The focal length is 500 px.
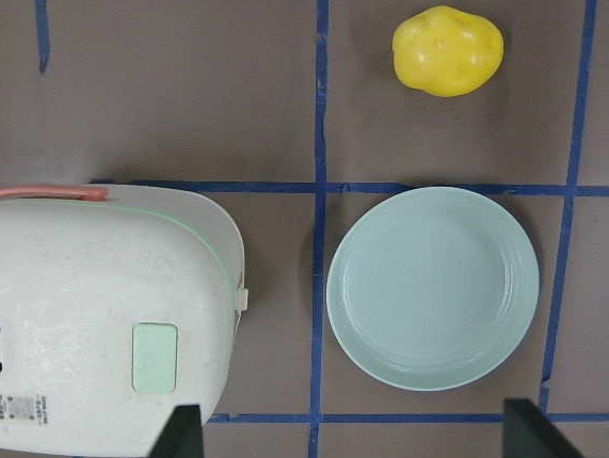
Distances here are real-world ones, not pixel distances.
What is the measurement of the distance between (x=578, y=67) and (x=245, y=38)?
30.1 cm

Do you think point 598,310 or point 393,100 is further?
point 598,310

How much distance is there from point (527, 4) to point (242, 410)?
47.0 centimetres

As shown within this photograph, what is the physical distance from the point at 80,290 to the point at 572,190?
42.9cm

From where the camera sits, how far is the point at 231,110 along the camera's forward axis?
0.45 metres

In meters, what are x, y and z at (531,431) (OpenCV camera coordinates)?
(0.059, 0.052, 0.126)

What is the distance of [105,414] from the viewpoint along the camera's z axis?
0.30 meters

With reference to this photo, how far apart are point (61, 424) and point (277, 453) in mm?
274

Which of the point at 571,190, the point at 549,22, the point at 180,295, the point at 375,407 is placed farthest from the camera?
the point at 375,407

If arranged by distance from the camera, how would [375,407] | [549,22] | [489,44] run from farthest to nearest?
1. [375,407]
2. [549,22]
3. [489,44]

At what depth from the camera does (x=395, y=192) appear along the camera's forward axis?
46.7cm

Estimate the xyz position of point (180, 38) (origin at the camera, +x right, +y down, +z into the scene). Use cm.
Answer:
(-10.9, -16.7, 43.9)

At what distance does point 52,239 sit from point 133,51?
0.22 meters

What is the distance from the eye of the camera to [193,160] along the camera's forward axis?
460 mm

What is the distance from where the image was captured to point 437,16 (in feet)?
1.29

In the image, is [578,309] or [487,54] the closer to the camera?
[487,54]

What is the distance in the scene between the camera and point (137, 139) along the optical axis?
456 millimetres

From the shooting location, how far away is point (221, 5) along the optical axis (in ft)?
1.42

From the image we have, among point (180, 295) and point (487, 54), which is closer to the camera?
point (180, 295)

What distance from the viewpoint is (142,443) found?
0.31 meters

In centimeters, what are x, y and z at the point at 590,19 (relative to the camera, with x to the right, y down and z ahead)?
(25.5, -18.6, 43.7)

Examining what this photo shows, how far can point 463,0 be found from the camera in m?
0.43

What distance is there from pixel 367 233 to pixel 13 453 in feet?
1.42
